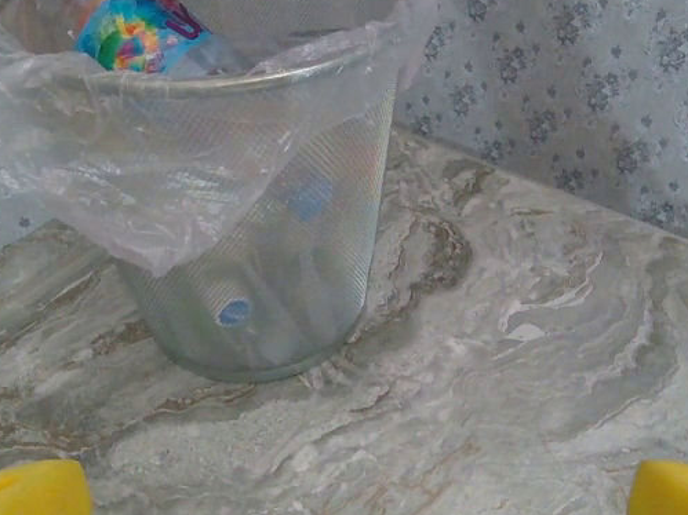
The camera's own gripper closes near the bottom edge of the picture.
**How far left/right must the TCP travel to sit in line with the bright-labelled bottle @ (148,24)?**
Just about 11.9 cm to the left.

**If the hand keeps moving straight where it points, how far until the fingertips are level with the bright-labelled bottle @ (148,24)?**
26.9 cm along the approach axis.

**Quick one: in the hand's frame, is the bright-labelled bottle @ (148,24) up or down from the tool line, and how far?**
It's 7.6 cm up in the gripper's frame.

